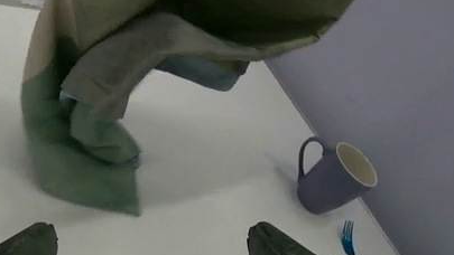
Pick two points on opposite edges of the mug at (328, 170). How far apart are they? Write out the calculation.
Real size ~ 11.3 cm
Endpoints: (297, 187), (361, 153)
Size in pixels = sqrt((361 - 297)**2 + (187 - 153)**2) = 72 px
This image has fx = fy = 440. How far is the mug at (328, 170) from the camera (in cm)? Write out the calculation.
Depth = focal length * real size / size in pixels = 440 * 11.3 / 72 = 69.1 cm
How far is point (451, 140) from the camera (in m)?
0.73
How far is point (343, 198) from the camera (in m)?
0.66
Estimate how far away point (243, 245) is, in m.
0.58
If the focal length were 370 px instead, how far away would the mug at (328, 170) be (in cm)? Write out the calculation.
Depth = focal length * real size / size in pixels = 370 * 11.3 / 72 = 58.1 cm
